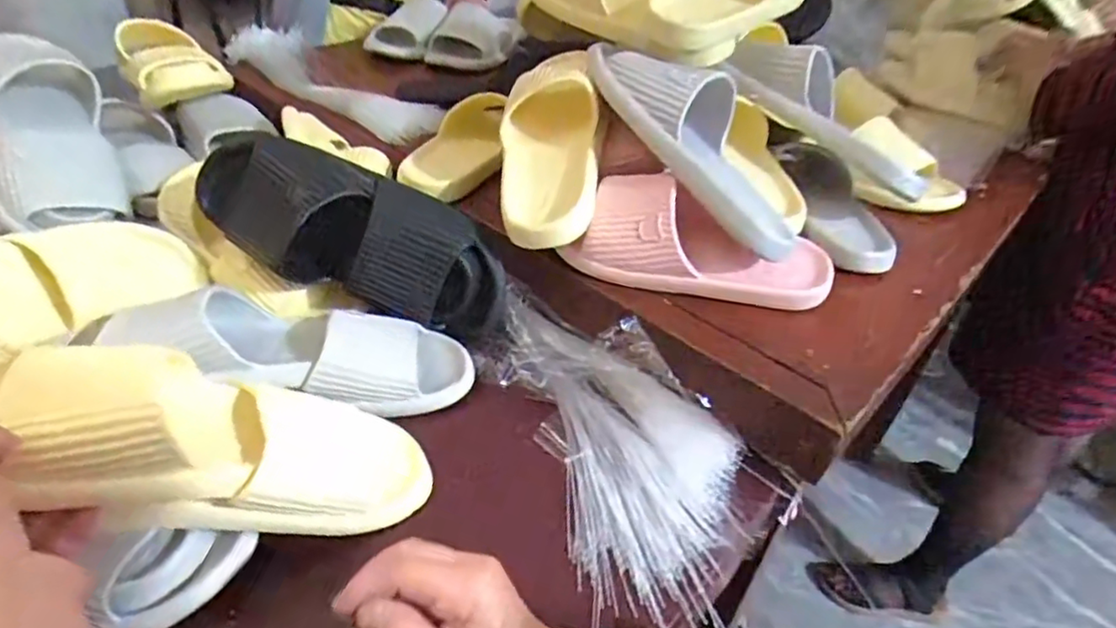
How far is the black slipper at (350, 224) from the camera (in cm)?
58.7
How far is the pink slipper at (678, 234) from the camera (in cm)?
56.6
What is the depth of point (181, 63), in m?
0.775
